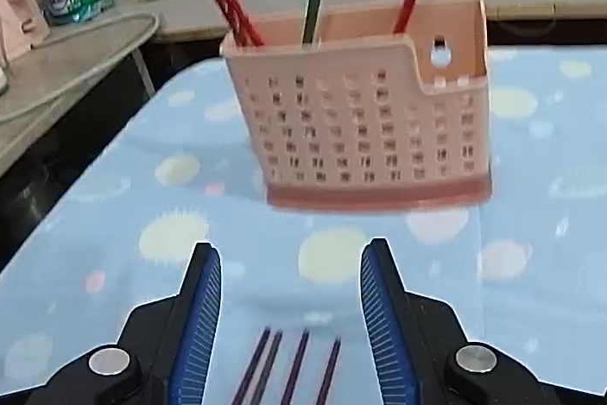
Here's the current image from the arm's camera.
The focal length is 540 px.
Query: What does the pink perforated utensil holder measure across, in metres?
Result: 0.177
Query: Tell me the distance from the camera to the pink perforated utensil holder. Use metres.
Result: 0.369
